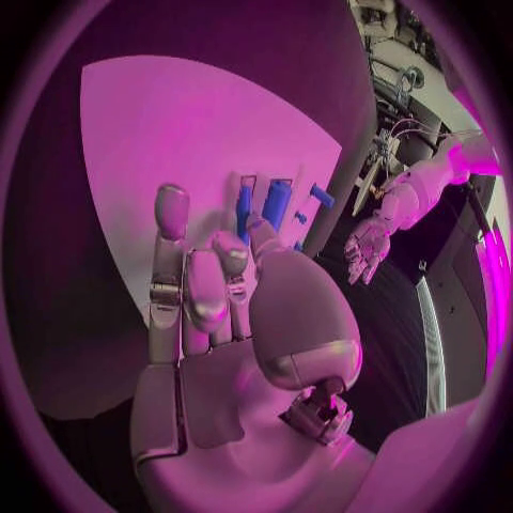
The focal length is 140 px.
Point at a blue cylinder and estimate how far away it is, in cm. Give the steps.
Pixel: (278, 197)
Edges: (266, 201), (286, 208)
Size in the image = sqrt((286 - 266)^2 + (208 - 201)^2) = 21 px
True size ≈ 2.4 cm
Depth = focal length * true size / size in the image = 140 * 2.4 / 21 = 16.0 cm
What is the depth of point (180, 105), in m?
0.068
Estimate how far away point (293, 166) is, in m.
0.181
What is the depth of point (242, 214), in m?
0.137
